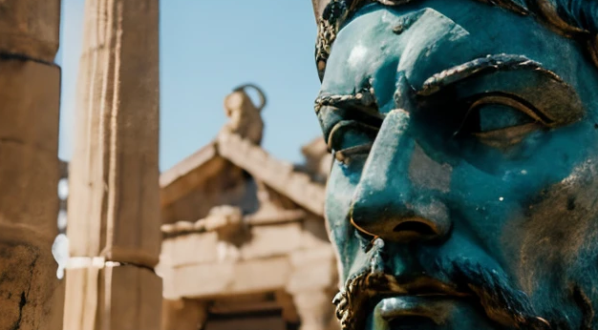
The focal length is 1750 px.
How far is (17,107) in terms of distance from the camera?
10.9 m

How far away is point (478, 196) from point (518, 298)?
109mm

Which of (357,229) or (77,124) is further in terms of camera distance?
(77,124)

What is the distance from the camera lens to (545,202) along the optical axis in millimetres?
1761

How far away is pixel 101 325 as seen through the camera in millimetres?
14104

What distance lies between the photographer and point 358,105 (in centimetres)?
189

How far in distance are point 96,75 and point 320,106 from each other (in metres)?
13.1

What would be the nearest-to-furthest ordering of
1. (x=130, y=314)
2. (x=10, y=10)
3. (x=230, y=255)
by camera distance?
(x=10, y=10)
(x=130, y=314)
(x=230, y=255)

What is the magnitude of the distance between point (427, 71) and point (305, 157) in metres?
20.8

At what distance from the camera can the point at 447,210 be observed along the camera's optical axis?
175 cm

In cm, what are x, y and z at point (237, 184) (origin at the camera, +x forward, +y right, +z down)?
(2350, -82, 26)

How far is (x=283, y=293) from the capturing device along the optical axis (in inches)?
908

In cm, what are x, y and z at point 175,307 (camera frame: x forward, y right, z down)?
(2392, -167, 194)

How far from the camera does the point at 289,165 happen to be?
878 inches

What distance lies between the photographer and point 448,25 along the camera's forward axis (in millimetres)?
1827

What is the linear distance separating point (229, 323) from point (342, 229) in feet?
75.5

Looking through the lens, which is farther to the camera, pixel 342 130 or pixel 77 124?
pixel 77 124

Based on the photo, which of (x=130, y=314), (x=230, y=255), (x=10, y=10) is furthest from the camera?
(x=230, y=255)

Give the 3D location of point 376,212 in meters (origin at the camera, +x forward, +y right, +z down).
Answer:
(1.74, 0.08, 0.05)

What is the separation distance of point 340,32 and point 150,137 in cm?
1320

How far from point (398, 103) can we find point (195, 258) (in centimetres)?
2192

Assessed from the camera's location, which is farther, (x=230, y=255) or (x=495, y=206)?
(x=230, y=255)

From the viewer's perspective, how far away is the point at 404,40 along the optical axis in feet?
6.07
